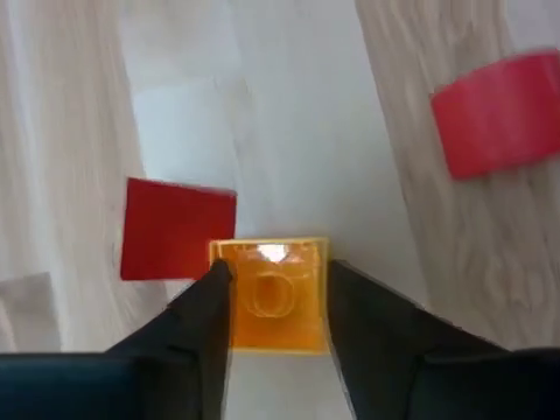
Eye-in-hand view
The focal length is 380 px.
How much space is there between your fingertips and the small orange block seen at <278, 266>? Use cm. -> 0.6 cm
